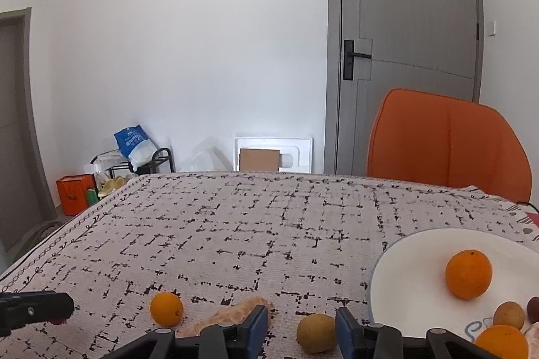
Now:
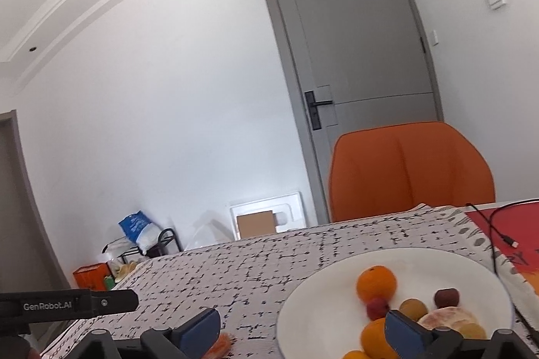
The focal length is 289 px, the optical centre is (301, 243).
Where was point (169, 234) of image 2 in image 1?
[165, 154]
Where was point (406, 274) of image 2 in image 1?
[499, 268]
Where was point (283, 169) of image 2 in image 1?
[301, 111]
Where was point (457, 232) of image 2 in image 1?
[521, 230]
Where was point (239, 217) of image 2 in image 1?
[242, 150]
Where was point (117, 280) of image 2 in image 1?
[101, 194]
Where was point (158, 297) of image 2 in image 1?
[156, 225]
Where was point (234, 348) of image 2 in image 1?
[276, 326]
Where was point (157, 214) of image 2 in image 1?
[156, 131]
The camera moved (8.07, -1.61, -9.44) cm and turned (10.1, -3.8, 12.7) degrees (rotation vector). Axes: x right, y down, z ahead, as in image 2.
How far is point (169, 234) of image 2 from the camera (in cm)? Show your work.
Same point in image 1: (165, 154)
Lens distortion: too large to triangulate
Estimated depth ≈ 189.1 cm
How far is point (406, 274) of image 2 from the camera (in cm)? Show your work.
Same point in image 1: (499, 268)
Lens distortion: too large to triangulate
Estimated depth ≈ 29.7 cm
